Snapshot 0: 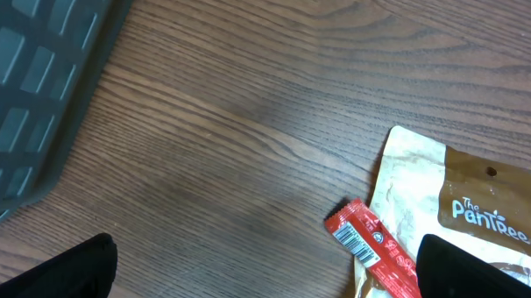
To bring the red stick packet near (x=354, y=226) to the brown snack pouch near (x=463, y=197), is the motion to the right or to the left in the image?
right
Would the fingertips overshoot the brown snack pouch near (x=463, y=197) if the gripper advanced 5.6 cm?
no
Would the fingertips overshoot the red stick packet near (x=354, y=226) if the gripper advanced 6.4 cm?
no
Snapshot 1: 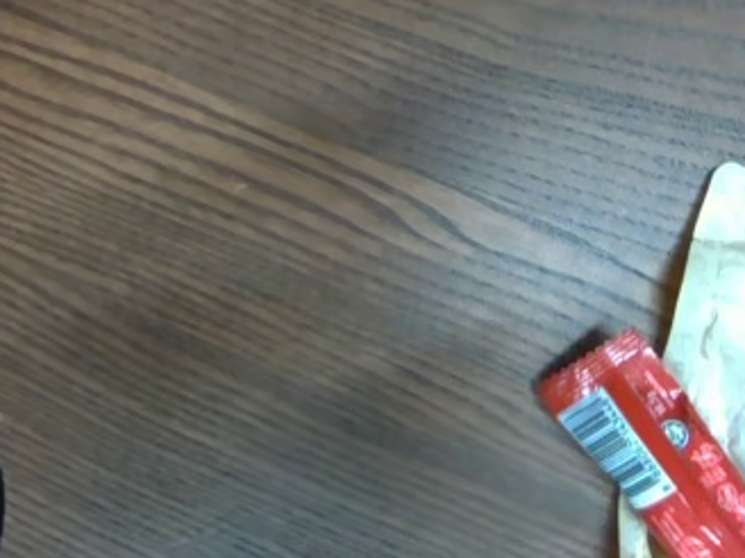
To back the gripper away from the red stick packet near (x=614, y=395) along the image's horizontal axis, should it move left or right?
left
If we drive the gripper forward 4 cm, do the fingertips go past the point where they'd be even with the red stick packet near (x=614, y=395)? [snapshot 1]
no
